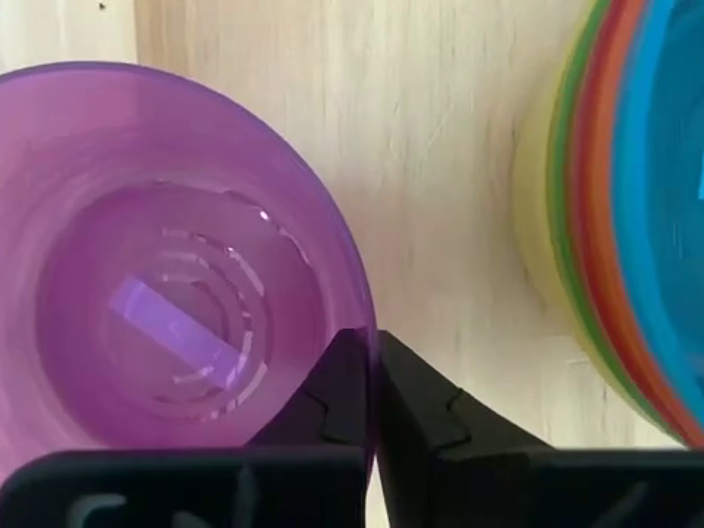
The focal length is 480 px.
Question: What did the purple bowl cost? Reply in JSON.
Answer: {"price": null, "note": "can't tell from the photo"}

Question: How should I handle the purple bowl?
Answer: Grip it gently by the rim and keep it level as you lift.

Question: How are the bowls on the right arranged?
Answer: Nested in a stack

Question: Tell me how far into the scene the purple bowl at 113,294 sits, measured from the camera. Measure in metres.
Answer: I'd estimate 0.124 m.

